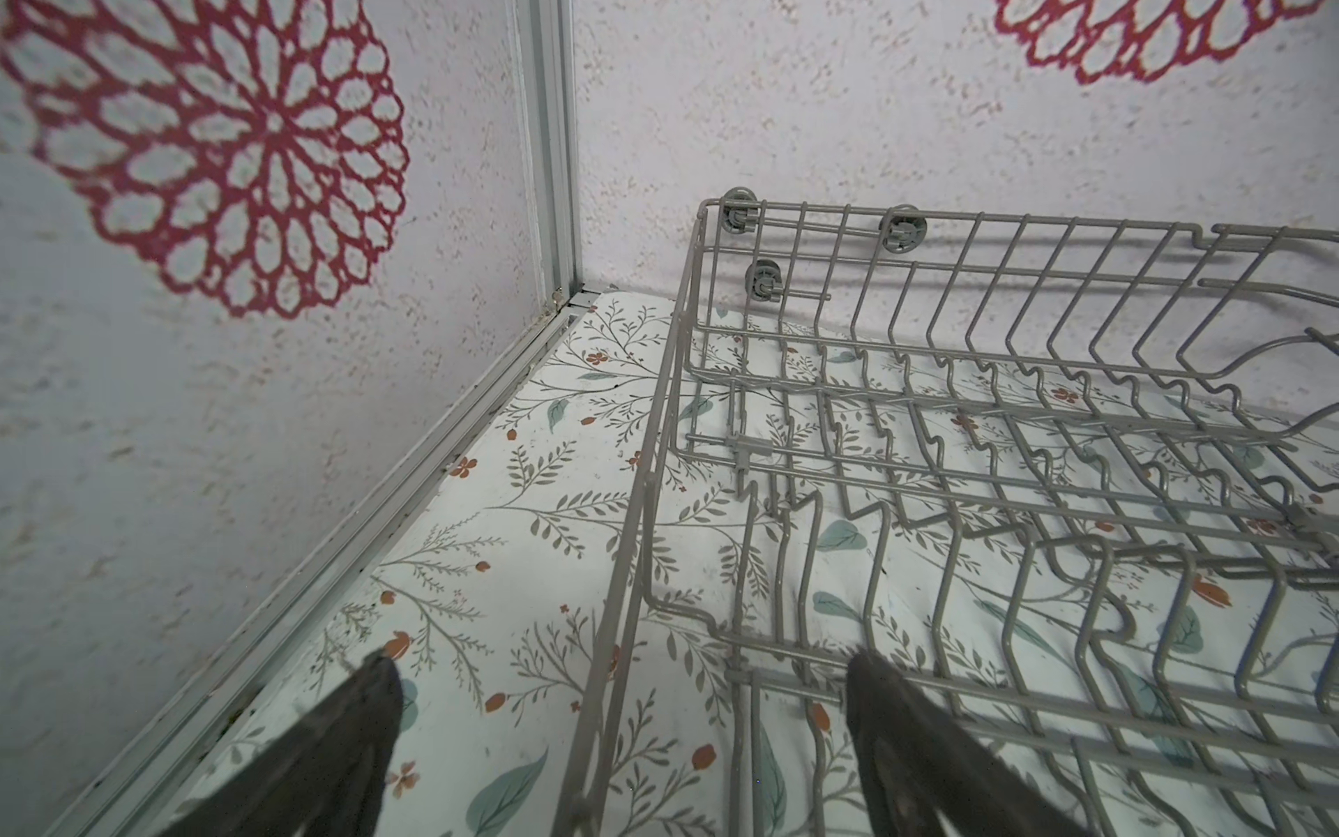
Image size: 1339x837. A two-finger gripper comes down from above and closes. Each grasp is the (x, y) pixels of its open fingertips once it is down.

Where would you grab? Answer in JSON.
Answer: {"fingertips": [[567, 647], [646, 668]]}

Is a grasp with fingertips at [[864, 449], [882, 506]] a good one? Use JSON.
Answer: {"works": true}

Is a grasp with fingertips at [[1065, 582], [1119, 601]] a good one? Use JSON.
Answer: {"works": true}

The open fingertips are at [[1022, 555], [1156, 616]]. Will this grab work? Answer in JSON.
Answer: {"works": false, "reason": "blocked"}

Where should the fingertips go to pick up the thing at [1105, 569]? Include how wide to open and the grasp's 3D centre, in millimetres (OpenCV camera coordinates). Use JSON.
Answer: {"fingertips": [[1051, 582], [1130, 595]], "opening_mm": 32, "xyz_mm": [215, 76, 218]}

